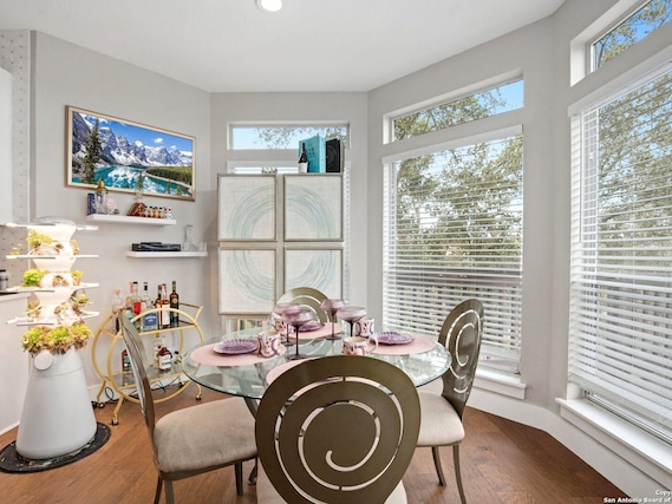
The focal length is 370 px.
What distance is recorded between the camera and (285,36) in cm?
277

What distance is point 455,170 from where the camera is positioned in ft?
10.3

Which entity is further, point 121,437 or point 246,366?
point 121,437

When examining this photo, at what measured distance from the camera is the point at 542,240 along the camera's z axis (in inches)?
105

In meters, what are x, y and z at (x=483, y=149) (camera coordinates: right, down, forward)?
(1.17, -0.82, 3.00)

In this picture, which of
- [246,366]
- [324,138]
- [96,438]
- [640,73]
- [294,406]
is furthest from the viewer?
[324,138]

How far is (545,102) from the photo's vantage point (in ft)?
8.71

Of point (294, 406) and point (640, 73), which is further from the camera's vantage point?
point (640, 73)

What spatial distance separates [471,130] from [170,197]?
2.72m

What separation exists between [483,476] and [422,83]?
9.84 feet

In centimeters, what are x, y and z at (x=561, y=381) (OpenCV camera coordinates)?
(149, 86, 252)

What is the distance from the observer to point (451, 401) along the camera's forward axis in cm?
191

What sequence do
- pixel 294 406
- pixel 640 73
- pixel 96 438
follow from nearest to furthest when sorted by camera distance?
pixel 294 406, pixel 640 73, pixel 96 438

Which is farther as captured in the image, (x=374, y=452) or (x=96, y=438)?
(x=96, y=438)

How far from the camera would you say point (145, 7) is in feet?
7.96

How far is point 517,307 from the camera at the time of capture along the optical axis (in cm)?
283

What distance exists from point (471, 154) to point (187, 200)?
2.62 metres

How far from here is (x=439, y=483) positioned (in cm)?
202

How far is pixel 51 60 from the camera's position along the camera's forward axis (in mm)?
2809

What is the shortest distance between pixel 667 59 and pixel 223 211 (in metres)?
3.03

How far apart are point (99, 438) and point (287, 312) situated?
5.95 feet

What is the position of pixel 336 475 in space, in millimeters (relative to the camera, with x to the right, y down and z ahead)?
(-1, 642, 1079)

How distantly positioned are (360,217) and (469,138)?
4.06 ft
